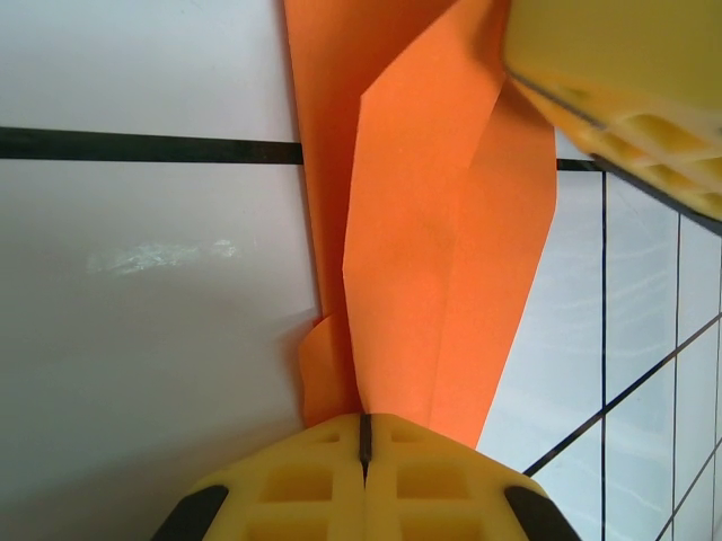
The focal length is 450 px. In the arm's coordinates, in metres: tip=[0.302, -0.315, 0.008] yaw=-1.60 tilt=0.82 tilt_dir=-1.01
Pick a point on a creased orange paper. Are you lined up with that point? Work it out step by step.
Creased orange paper: at (412, 118)
Where the gripper would land if it went straight down: (353, 430)
Offset right in the image ≈ 0.005 m
Offset up in the image ≈ 0.065 m
Image right, in the arm's axes = (cos(yaw), sin(yaw)) = (cos(-1.60), sin(-1.60)) = (-0.029, -1.000)
Image up, in the arm's axes = (-sin(yaw), cos(yaw)) = (1.000, -0.029)
Move = offset right × image right + offset up × image up = 0.005 × (-0.029, -1.000) + 0.065 × (1.000, -0.029) = (0.065, -0.007) m
New position = tip + move = (0.302, -0.315) + (0.065, -0.007) = (0.367, -0.322) m
Length of the move = √(0.065² + (-0.007)²) = 0.065 m
Lined up (within 0.02 m)? 0.065 ≥ 0.02, so no
